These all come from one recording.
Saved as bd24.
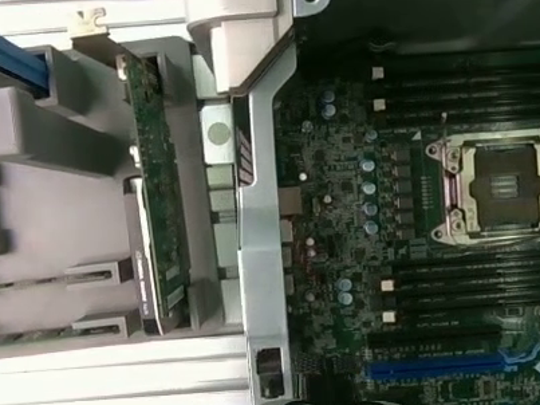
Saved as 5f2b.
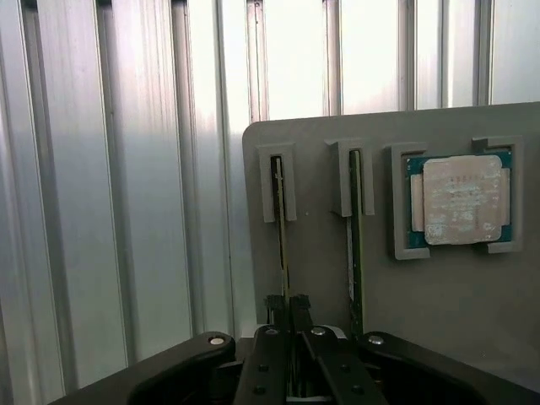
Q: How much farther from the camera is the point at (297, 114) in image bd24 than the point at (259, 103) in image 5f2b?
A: 17.3 cm
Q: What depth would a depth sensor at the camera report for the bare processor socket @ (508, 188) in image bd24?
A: 34.3 cm
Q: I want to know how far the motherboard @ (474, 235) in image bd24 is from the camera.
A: 34.4 cm
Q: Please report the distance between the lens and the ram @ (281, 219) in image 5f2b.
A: 15.5 cm
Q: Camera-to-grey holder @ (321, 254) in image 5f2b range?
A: 17.6 cm
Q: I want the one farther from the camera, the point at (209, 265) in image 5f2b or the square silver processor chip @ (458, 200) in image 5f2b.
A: the point at (209, 265) in image 5f2b
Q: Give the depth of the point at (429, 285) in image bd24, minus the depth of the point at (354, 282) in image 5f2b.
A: 18.0 cm
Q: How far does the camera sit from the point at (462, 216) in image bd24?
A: 34.6 cm
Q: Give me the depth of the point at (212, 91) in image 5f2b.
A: 17.9 cm
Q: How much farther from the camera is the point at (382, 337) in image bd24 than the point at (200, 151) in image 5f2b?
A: 16.3 cm
